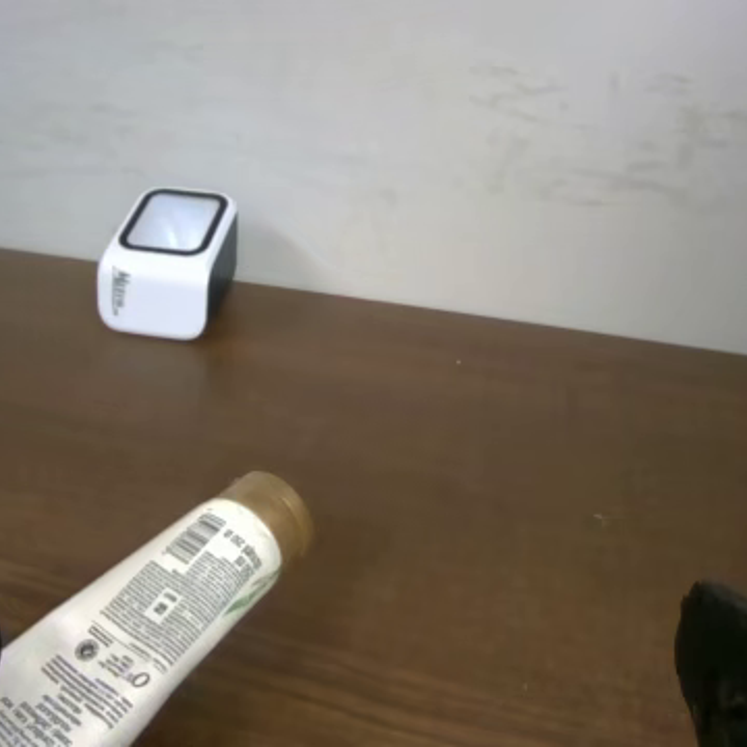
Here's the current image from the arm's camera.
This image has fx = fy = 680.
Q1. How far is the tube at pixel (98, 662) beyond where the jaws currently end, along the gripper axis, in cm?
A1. 10 cm.

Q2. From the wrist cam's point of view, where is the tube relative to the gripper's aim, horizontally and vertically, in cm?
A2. Left 8 cm, down 12 cm.

